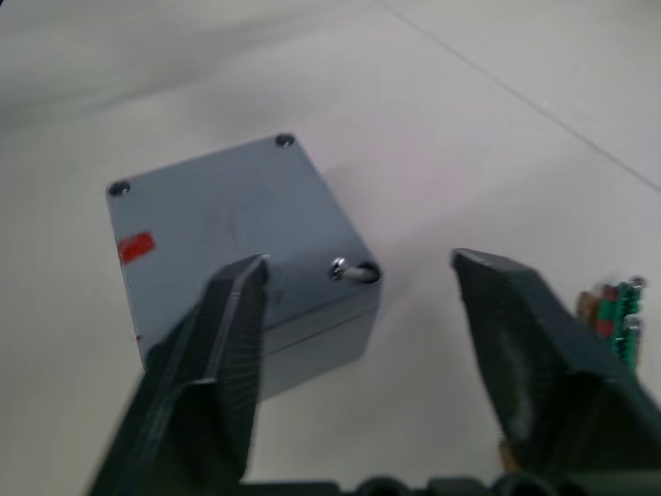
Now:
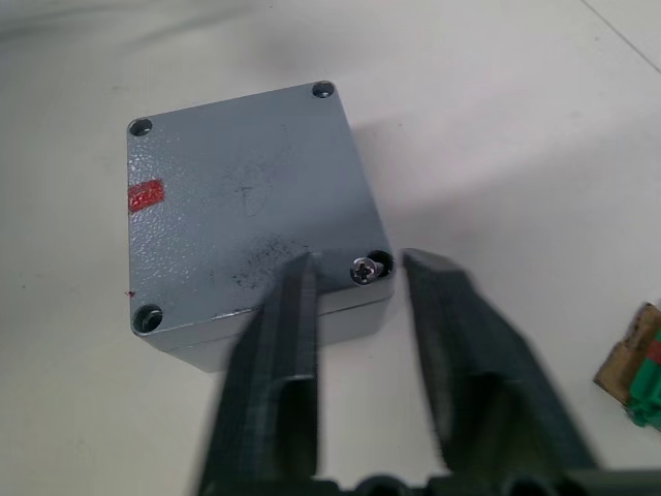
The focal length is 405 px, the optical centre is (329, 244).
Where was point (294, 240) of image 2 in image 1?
[289, 266]
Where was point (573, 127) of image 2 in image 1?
[491, 161]
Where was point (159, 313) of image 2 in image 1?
hidden
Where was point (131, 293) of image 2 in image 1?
[138, 338]
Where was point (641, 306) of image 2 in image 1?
[581, 294]
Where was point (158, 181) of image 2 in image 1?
[146, 232]
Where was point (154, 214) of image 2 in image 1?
[147, 262]
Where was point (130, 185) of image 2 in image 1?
[118, 239]
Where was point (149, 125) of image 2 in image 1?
[127, 186]
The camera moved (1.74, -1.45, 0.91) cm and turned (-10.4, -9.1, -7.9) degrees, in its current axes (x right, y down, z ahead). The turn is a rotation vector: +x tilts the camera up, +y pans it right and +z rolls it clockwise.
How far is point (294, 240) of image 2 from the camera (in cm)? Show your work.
Match in image 1: (289, 266)
Lens distortion: small
Corrected for the turn = (289, 266) rotated by (10.4, 9.1, 7.9) degrees = (356, 191)
Shift in x = 356 − 294 = 62 px
Pixels from centre = 356 − 329 = 27 px
Depth = (focal length × move right − pixels from centre × move ahead) / shift = (405 × 1.74 − 27 × 0.91) / 62 = (704.7 − 24.57) / 62 = 680.13 / 62 = 11.0 cm
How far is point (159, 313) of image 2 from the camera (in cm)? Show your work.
Match in image 1: hidden, so can't triangulate
Depth by eye ≈ 10.7 cm
